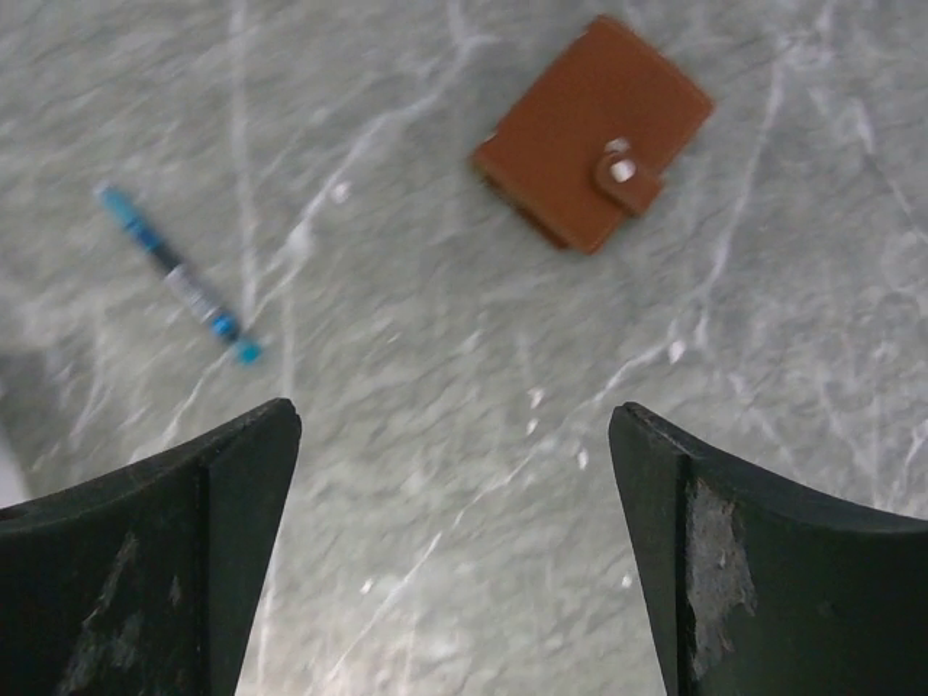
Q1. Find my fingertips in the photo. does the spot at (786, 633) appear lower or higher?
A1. Lower

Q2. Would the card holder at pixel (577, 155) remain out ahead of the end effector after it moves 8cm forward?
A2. Yep

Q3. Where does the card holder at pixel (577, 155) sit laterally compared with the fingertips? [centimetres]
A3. 5.4 to the right

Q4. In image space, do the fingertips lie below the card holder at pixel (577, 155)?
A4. Yep

